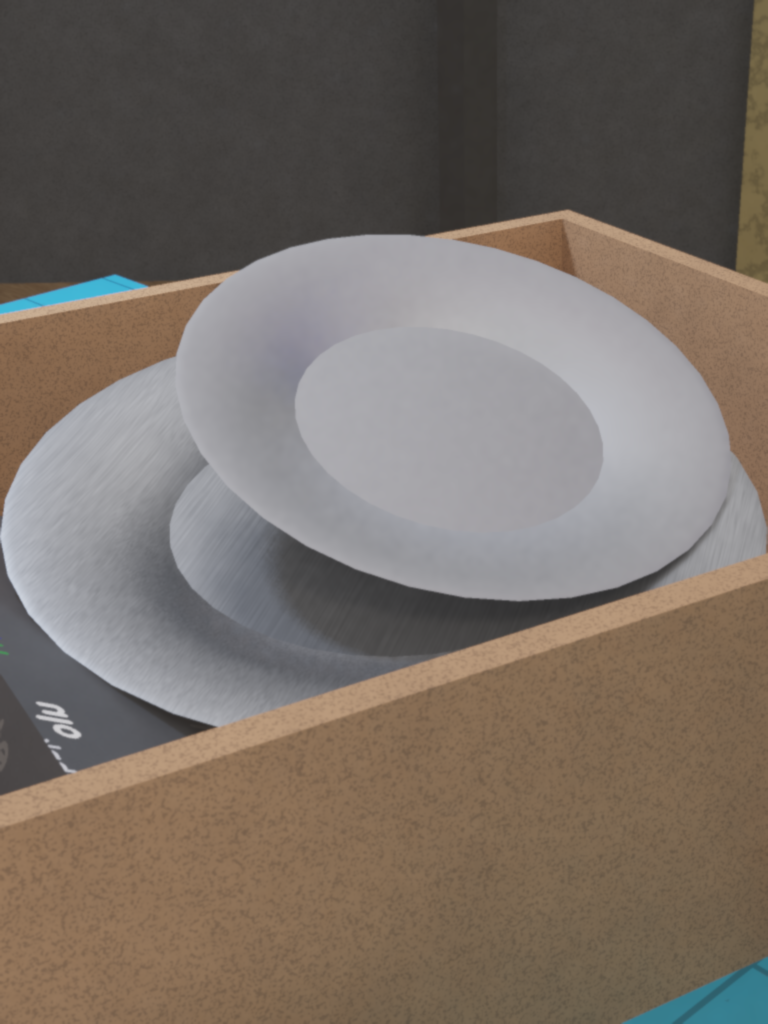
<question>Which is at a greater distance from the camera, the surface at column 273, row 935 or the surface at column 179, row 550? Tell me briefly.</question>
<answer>The surface at column 179, row 550, I'd say.</answer>
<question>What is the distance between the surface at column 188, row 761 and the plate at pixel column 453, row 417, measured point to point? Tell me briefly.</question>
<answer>~9.0 inches</answer>
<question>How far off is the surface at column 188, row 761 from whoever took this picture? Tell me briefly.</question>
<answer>About 12.5 inches from the camera.</answer>
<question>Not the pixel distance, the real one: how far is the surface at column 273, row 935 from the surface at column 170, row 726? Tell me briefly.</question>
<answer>3.2 inches or so.</answer>
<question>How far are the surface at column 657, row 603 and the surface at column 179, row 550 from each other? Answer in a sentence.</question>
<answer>My estimate is 6.8 inches.</answer>
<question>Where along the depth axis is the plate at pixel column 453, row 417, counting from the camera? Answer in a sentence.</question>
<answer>It's about 20.5 inches away.</answer>
